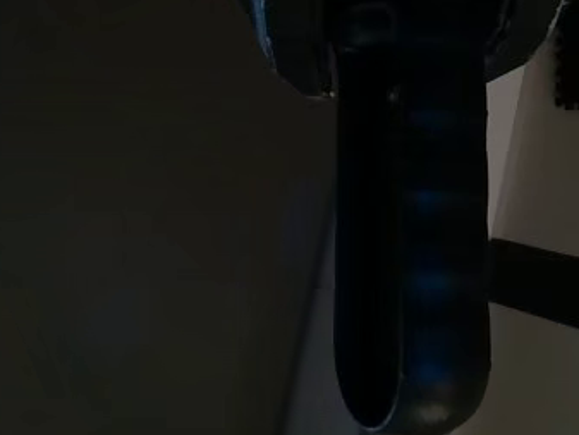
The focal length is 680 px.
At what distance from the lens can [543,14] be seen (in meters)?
0.081

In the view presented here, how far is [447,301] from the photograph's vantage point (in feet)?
0.235

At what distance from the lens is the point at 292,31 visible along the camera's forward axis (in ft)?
0.266

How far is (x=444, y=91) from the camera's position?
74 mm

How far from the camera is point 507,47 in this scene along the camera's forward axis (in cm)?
8.6

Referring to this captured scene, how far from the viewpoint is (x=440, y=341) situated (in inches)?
2.81

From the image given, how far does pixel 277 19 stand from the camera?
7.9 cm

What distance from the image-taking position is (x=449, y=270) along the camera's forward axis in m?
0.072

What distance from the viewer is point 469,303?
0.073m
